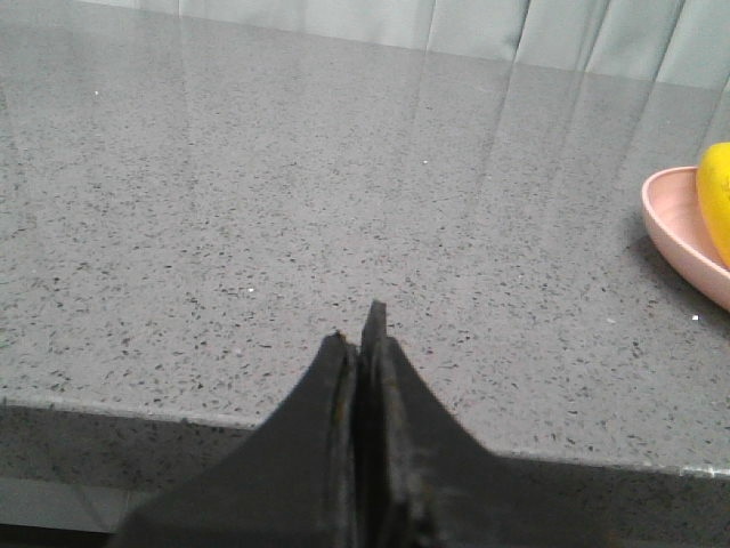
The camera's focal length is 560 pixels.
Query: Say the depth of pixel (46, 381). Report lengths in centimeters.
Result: 18.2 centimeters
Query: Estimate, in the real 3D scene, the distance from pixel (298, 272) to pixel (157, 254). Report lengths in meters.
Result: 0.063 meters
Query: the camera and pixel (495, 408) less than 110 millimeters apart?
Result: no
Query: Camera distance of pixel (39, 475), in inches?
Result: 7.2 inches
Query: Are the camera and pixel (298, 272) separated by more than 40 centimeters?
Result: no
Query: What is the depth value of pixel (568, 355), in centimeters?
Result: 22.5 centimeters
